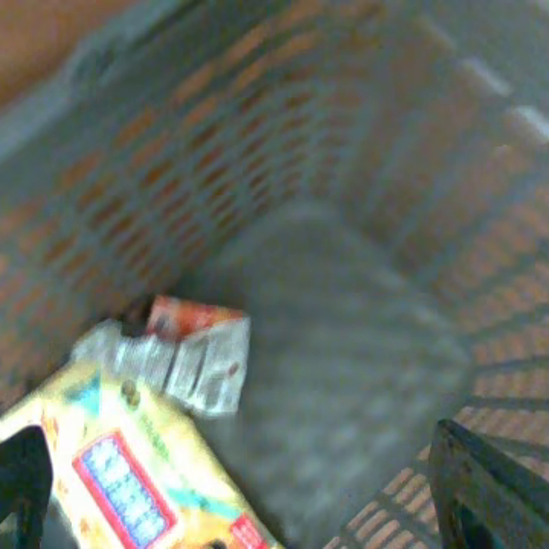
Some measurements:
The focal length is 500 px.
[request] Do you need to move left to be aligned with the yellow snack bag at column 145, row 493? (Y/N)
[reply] Y
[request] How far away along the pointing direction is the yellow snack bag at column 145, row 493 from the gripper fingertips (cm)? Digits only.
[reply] 18.0
